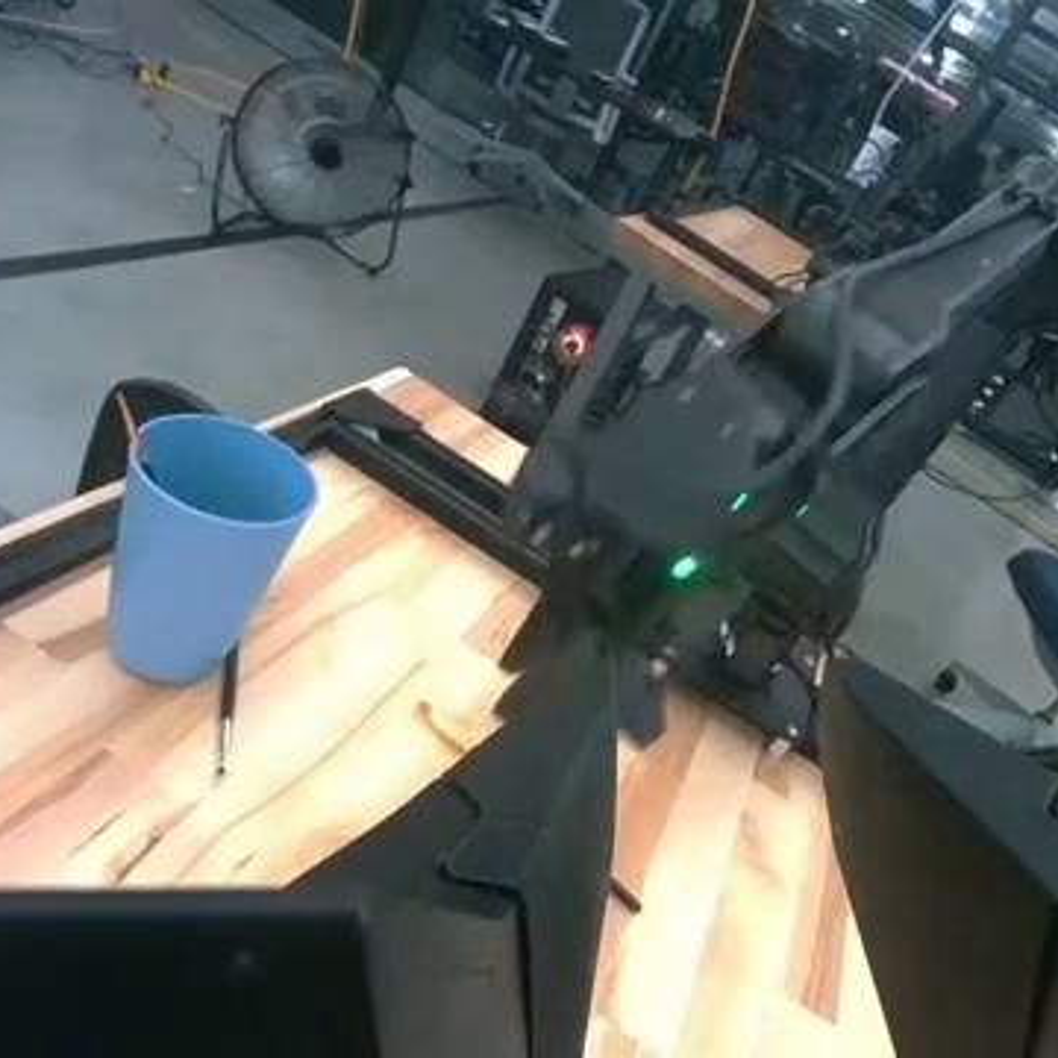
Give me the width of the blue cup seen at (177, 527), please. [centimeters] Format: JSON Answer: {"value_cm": 7.0}
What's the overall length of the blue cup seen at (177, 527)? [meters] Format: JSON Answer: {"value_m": 0.137}
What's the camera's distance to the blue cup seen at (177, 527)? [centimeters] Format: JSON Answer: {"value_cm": 42.0}
